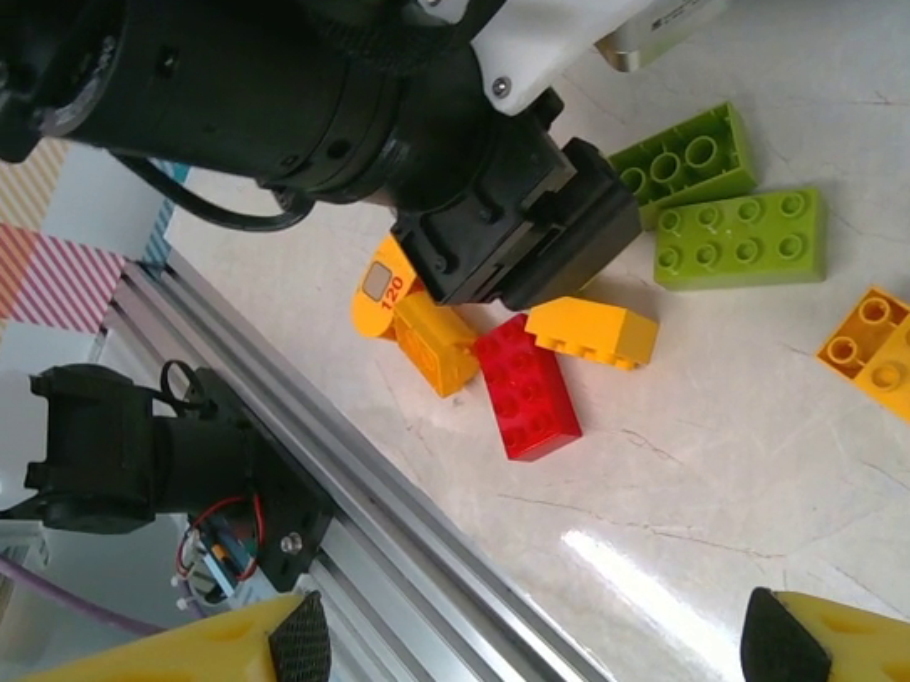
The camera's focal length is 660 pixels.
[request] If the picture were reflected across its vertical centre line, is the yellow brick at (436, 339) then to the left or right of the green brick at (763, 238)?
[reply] Right
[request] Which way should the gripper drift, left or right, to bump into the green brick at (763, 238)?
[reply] Right
